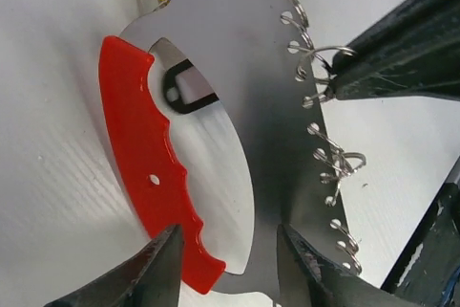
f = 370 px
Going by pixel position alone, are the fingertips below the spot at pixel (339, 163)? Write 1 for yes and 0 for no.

1.

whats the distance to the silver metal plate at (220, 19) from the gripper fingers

The gap from the gripper tips to the silver metal plate at (220, 19) is around 7.9 centimeters.

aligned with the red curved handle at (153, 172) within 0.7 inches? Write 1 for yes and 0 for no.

0

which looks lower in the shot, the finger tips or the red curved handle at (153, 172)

In the shot, the finger tips appear lower than the red curved handle at (153, 172).

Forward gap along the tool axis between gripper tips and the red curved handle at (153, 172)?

In the pointing direction, the distance still to close between the jaws and the red curved handle at (153, 172) is 2.3 centimeters.

